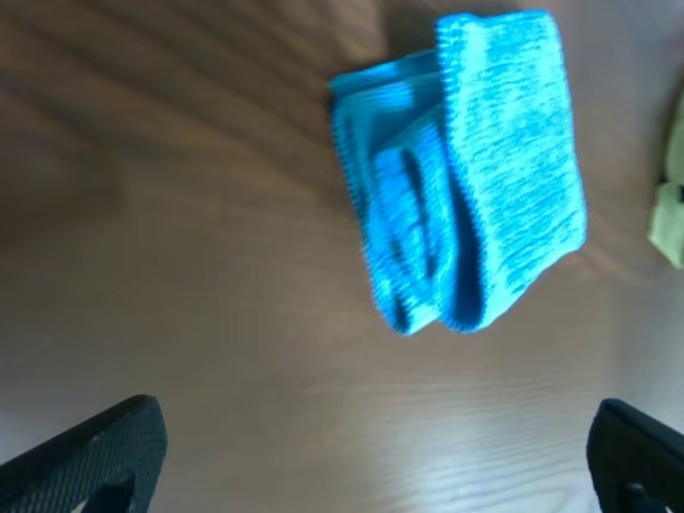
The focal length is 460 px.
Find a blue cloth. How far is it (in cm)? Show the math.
Position in the image: (452, 130)
Endpoints: (437, 27), (485, 326)
Span in pixels = √((485 − 437)² + (326 − 27)²) = 303 px
True span ≈ 11.5 cm
Depth = focal length × true span ÷ span in pixels = 460 × 11.5 ÷ 303 = 17.5 cm
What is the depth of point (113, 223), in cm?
14.1
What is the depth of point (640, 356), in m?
0.482
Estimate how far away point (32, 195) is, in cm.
12.6
